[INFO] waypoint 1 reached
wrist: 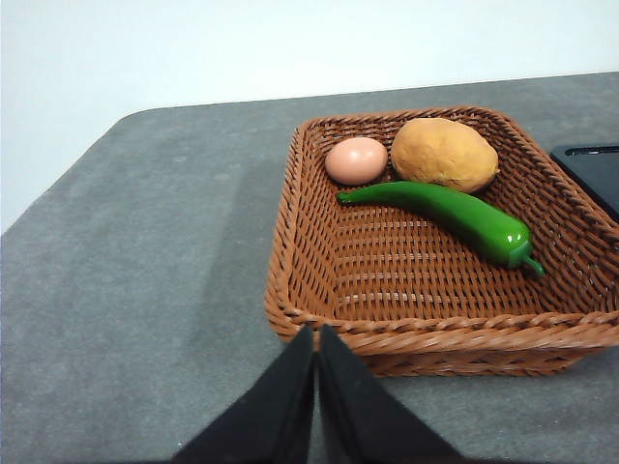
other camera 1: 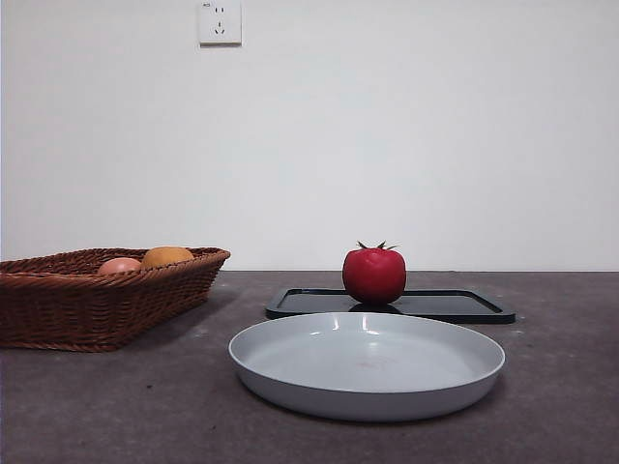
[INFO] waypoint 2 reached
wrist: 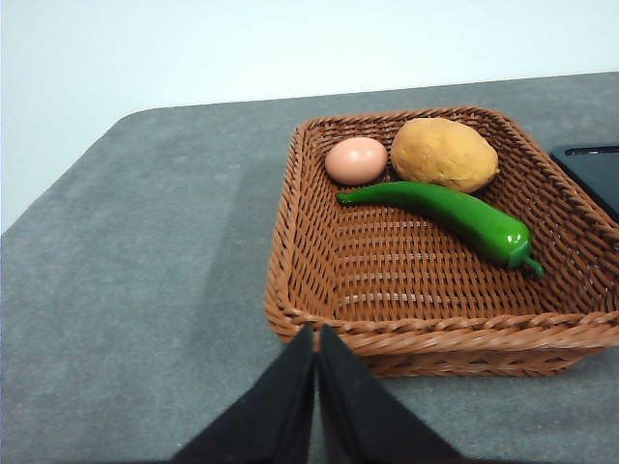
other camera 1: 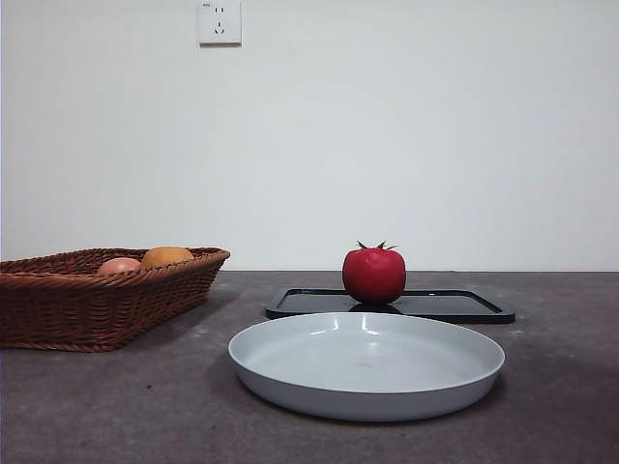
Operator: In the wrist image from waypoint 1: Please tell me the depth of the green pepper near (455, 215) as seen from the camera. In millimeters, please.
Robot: 318mm
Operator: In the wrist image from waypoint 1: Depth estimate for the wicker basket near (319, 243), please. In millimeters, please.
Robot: 311mm
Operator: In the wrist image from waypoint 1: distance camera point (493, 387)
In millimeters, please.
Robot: 238mm
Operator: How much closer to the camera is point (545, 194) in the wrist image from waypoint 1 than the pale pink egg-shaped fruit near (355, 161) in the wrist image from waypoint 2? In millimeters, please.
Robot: 89mm
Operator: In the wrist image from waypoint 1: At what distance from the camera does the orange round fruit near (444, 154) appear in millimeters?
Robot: 354mm
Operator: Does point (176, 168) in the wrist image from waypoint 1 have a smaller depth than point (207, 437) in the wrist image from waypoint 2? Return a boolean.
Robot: False
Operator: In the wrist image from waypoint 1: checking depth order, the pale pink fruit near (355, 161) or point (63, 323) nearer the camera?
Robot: Point (63, 323)
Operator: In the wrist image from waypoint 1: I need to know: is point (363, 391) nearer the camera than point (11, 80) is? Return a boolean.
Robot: True
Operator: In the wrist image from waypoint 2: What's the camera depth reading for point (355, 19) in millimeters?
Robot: 638mm
